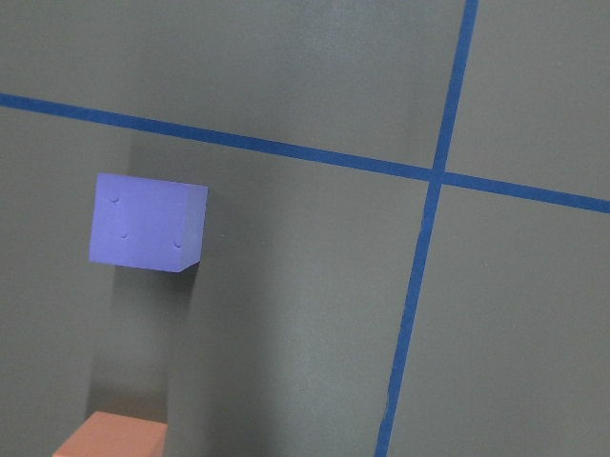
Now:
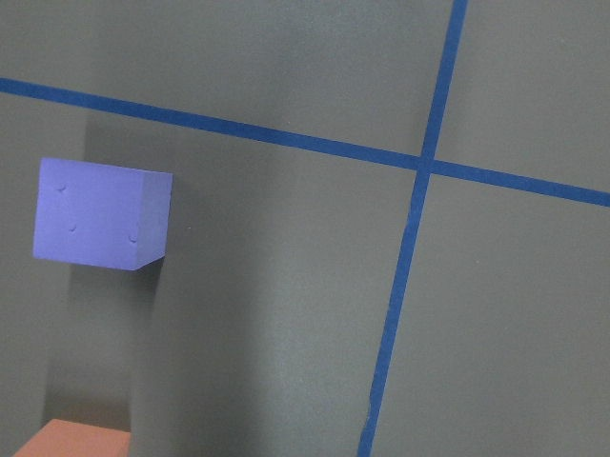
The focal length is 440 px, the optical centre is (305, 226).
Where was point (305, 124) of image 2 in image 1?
[327, 140]
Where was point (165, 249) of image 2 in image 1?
[200, 255]
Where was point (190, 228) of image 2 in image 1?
[223, 236]
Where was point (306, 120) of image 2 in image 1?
[328, 137]
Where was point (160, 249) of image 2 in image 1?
[197, 254]
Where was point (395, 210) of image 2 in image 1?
[409, 218]
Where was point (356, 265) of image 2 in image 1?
[375, 268]
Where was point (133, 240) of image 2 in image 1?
[178, 245]
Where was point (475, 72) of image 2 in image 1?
[481, 92]
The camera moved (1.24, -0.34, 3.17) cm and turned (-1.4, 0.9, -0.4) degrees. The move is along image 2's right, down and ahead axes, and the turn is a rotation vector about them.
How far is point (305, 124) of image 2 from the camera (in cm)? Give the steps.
Same point in image 1: (327, 140)
Lens distortion: small
With the camera's turn undone = (327, 140) rotated by (1.4, -0.9, 0.4) degrees = (321, 129)
Disparity in x = 321 - 305 = 16 px
Pixels from centre = 321 - 305 = 16 px
Depth = (focal length * move right - pixels from centre * move ahead) / disparity = (440 * 1.24 - 16 * 3.17) / 16 = (545.6 - 50.72) / 16 = 494.88 / 16 = 30.9 cm
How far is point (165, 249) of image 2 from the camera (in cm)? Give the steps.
Same point in image 1: (200, 255)
Lens distortion: small
With the camera's turn undone = (200, 255) rotated by (1.4, -0.9, 0.4) degrees = (193, 244)
Disparity in x = 193 - 165 = 28 px
Pixels from centre = 193 - 305 = -112 px
Depth = (focal length * move right - pixels from centre * move ahead) / disparity = (440 * 1.24 - (-112) * 3.17) / 28 = (545.6 - (-355.04)) / 28 = 900.64 / 28 = 32.2 cm
